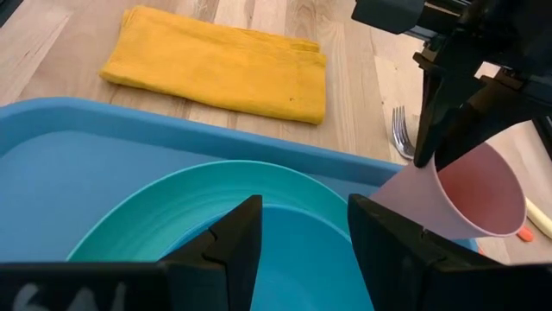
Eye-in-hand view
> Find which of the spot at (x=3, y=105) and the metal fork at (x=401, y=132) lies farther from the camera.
metal fork at (x=401, y=132)
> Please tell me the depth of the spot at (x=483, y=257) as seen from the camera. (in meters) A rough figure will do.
0.06
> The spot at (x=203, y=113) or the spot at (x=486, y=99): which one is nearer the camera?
spot at (x=486, y=99)
